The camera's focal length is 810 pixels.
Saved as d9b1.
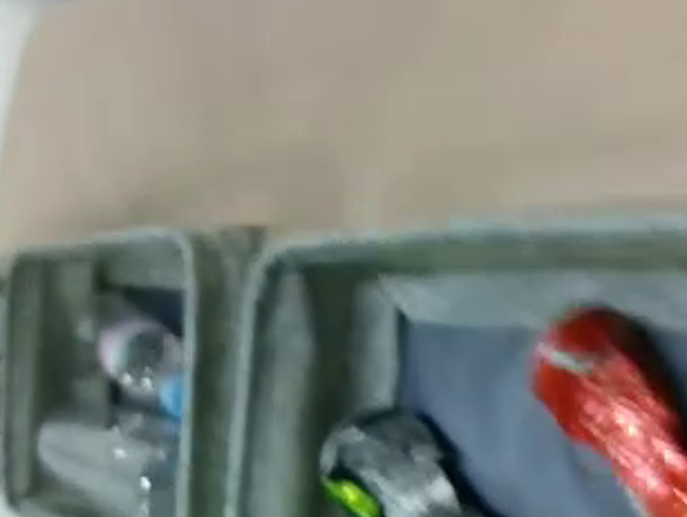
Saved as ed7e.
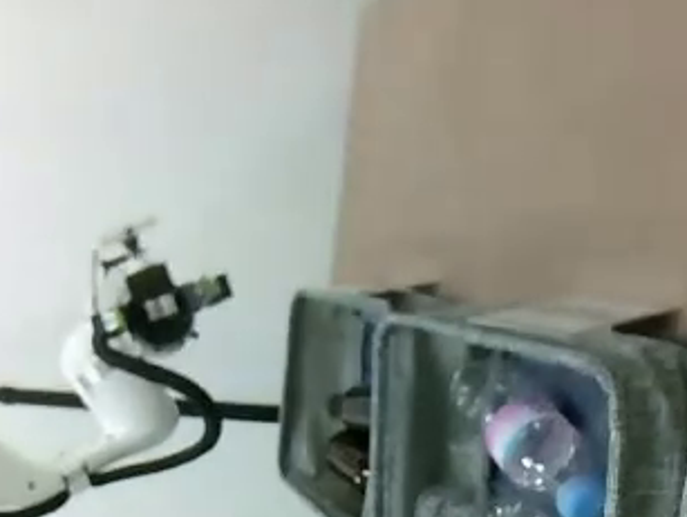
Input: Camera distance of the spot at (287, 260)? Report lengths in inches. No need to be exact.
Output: 60 inches.
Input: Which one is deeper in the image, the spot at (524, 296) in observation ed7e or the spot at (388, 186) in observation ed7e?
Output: The spot at (388, 186) in observation ed7e.
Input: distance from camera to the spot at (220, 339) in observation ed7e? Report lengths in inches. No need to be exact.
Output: 59 inches.
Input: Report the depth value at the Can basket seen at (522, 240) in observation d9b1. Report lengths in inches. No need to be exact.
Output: 13 inches.
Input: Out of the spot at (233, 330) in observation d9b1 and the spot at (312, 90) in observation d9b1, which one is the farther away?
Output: The spot at (312, 90) in observation d9b1.
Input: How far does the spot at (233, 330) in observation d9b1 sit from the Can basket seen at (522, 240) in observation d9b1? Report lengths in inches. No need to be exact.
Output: 8 inches.
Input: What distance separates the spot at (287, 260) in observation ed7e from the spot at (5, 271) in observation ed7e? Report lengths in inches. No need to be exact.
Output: 21 inches.
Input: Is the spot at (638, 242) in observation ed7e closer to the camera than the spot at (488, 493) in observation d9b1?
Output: Nope.
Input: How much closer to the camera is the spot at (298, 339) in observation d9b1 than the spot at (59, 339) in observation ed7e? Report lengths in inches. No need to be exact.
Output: 39 inches.
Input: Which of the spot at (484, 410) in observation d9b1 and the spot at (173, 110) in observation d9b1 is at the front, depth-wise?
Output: The spot at (484, 410) in observation d9b1.
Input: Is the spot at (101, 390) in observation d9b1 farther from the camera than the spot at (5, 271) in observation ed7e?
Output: Nope.
